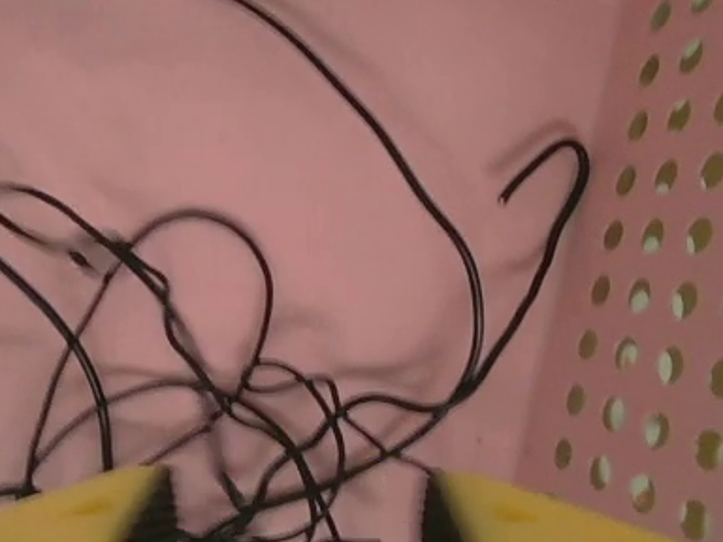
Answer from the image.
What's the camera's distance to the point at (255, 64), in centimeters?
19.5 cm.
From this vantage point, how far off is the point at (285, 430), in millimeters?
200 mm.
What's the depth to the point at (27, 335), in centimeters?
18.4 cm.
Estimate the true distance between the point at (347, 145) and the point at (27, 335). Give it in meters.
0.099 m.
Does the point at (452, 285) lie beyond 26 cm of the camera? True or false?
False.
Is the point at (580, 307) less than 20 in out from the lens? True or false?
True.
